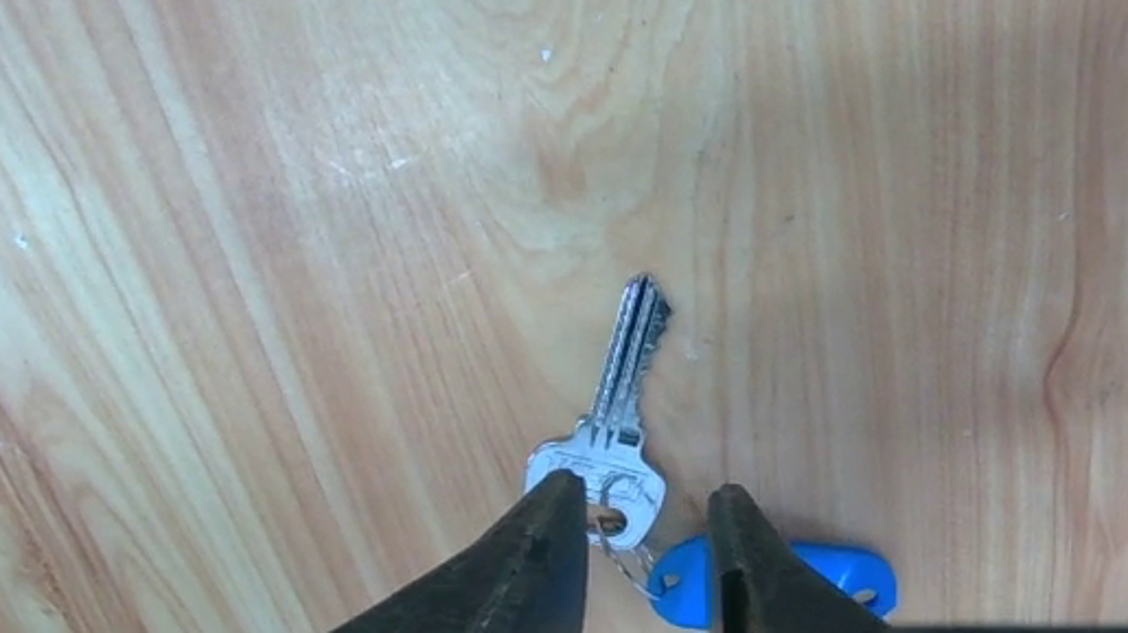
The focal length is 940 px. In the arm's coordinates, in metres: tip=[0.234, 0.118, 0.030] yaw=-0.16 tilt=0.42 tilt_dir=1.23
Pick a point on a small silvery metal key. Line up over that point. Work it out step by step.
Small silvery metal key: pixel (603, 452)
Spot straight below the gripper: (639, 439)
Error right in the picture ≈ -0.007 m
Error up in the picture ≈ -0.002 m
Picture right, in the arm's axes = (cos(yaw), sin(yaw)) = (cos(-0.16), sin(-0.16)) = (0.987, -0.159)
Picture up, in the arm's axes = (-sin(yaw), cos(yaw)) = (0.159, 0.987)
Move = error right × picture right + error up × picture up = -0.007 × (0.987, -0.159) + (-0.002) × (0.159, 0.987) = (-0.007, -0.001) m
Target = tip + move = (0.234, 0.118) + (-0.007, -0.001) = (0.227, 0.117) m
Distance to move = √((-0.007)² + (-0.001)²) = 0.007 m
Already lined up (within 0.02 m)? 0.007 < 0.02, so yes
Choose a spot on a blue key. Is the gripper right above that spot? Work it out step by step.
Blue key: pixel (673, 596)
Spot straight below the gripper: (639, 439)
Error right in the picture ≈ 0.005 m
Error up in the picture ≈ -0.034 m
Picture right, in the arm's axes = (cos(yaw), sin(yaw)) = (cos(-0.16), sin(-0.16)) = (0.987, -0.159)
Picture up, in the arm's axes = (-sin(yaw), cos(yaw)) = (0.159, 0.987)
Move = error right × picture right + error up × picture up = 0.005 × (0.987, -0.159) + (-0.034) × (0.159, 0.987) = (0.000, -0.034) m
Target = tip + move = (0.234, 0.118) + (0.000, -0.034) = (0.234, 0.084) m
Distance to move = √(0.000² + (-0.034)²) = 0.034 m
Lined up (within 0.02 m)? 0.034 ≥ 0.02, so no
